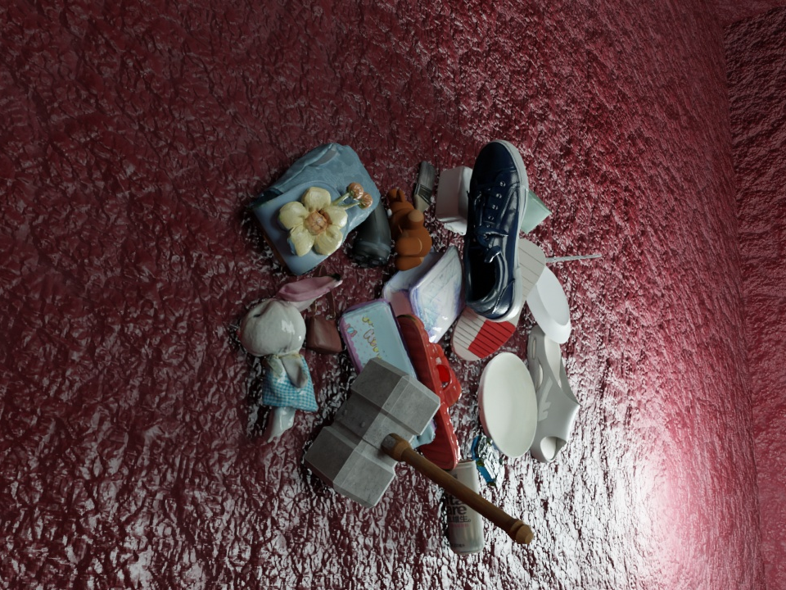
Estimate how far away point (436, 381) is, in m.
1.062
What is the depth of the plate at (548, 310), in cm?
149.3
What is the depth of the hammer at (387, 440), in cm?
85.8
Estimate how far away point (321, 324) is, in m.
0.981
